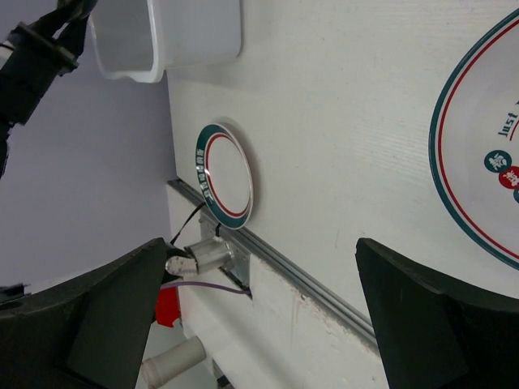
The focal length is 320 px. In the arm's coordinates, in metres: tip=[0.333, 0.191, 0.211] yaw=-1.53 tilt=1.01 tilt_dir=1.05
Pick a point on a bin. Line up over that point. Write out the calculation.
Bin: at (178, 32)
Spot straight below the gripper: (463, 166)
Error right in the image ~ -0.309 m
Error up in the image ~ 0.124 m
Image right, in the arm's axes = (cos(yaw), sin(yaw)) = (cos(-1.53), sin(-1.53)) = (0.041, -0.999)
Image up, in the arm's axes = (-sin(yaw), cos(yaw)) = (0.999, 0.041)
Move = error right * image right + error up * image up = -0.309 * (0.041, -0.999) + 0.124 * (0.999, 0.041) = (0.111, 0.314) m
Target = tip + move = (0.333, 0.191) + (0.111, 0.314) = (0.444, 0.505) m
Distance to move = sqrt(0.111**2 + 0.314**2) = 0.333 m
Lined up before the move (within 0.02 m)? 0.333 >= 0.02, so no
